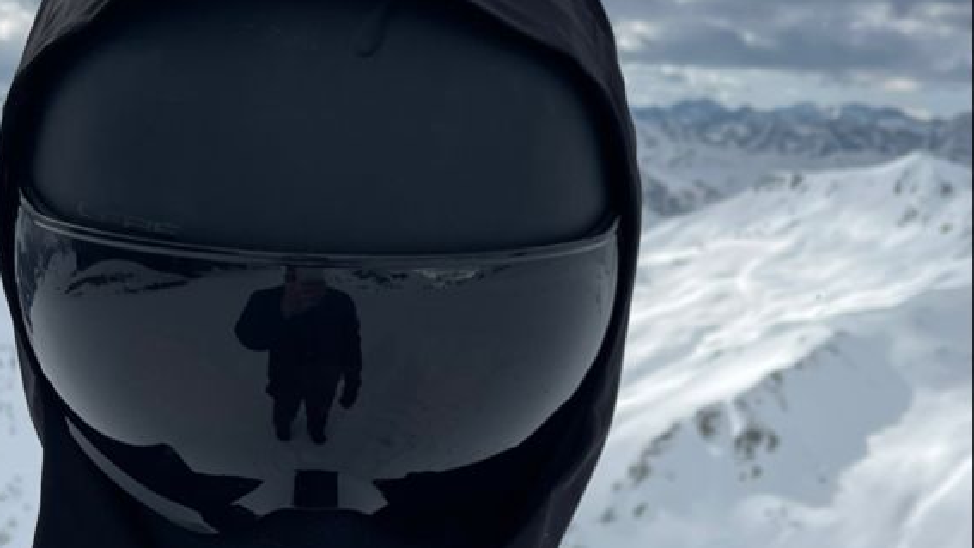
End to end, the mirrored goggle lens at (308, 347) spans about 182 millimeters.
